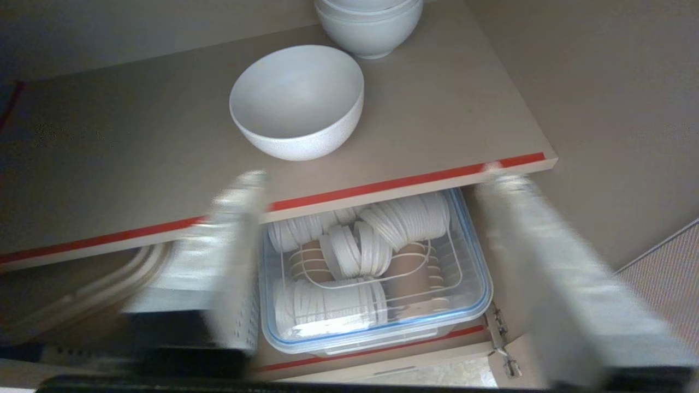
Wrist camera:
> How far does the camera sit from the dish at (297,101)? Reply in plain English.
The dish at (297,101) appears at a camera distance of 13.6 inches.
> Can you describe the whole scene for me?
A gripper with two blurred, pale fingers reaches toward a cupboard whose shelf has a red strip along its front edge. One white bowl sits by itself on the shelf, with a stack of white bowls behind it. Below the shelf is a clear plastic container holding groups of white, rounded items in a white rack.
> How far is it from the surface at (681,198) over to the dish at (297,101)? Reply in plain English.
Between the surface at (681,198) and the dish at (297,101), the distance is 11.7 inches.
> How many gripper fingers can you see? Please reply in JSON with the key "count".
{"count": 2}
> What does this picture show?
It shows the inside of a cupboard with white bowls on a shelf and a clear container of white items below, seen between two blurry gripper fingers.
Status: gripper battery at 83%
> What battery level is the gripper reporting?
83%
